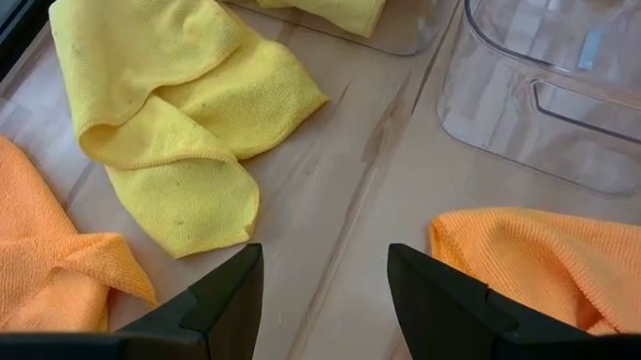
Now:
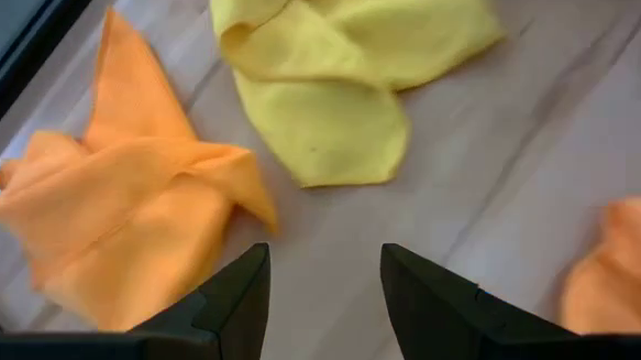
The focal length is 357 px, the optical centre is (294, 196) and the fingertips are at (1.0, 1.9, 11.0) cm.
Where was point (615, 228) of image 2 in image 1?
[437, 241]
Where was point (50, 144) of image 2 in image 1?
out of view
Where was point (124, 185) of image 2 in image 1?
out of view
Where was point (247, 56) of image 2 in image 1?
[113, 150]
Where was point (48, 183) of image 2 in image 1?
out of view
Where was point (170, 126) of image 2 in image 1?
[48, 224]
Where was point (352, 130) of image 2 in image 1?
[212, 200]
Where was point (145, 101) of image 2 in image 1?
[22, 206]
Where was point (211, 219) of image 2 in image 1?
[89, 307]
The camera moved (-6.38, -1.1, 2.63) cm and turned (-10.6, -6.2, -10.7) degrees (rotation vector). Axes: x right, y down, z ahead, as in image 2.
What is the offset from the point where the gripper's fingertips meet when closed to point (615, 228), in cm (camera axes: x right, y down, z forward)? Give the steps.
Match in image 1: (437, 241)
Lens distortion: small
With the camera's turn undone = (437, 241) rotated by (10.6, 6.2, 10.7) degrees = (476, 206)
Parallax in x = 476 - 615 = -139 px
Pixels from centre = 476 - 294 = 182 px
Depth = (focal length × move right - pixels from centre × move ahead) / parallax = (357 × (-6.38) - 182 × 2.63) / (-139) = (-2277.66 - 478.66) / (-139) = -2756.32 / (-139) = 19.8 cm
Right of the camera ≈ 18.0 cm
Down from the camera ≈ 1.8 cm
From the fingertips = (right, down, depth) - fingertips = (18.0, 1.8, 19.8) - (1.0, 1.9, 11.0) = (17.0, -0.1, 8.8) cm
Between the fingers? no
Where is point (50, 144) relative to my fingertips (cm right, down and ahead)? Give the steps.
Match in image 1: out of view, so can't triangulate
Depth by eye ≈ 26.2 cm
Right of the camera ≈ -18.2 cm
Down from the camera ≈ -3.8 cm
From the fingertips = (right, down, depth) - fingertips = (-18.2, -3.8, 26.2) - (1.0, 1.9, 11.0) = (-19.2, -5.7, 15.2) cm
Between the fingers? no
